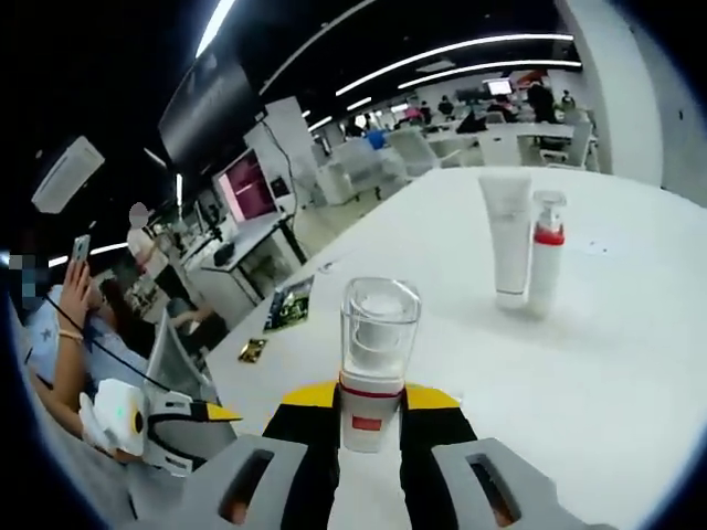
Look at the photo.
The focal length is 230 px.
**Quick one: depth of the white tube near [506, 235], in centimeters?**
Approx. 22.6 cm

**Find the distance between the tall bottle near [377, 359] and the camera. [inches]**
Approx. 3.3 in

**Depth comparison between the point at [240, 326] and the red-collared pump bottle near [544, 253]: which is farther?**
The point at [240, 326]

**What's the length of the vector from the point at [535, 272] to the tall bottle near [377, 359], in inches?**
Approx. 9.5 in

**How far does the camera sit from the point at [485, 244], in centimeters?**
Approx. 42.9 cm

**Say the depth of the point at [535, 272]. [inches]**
Approx. 8.8 in

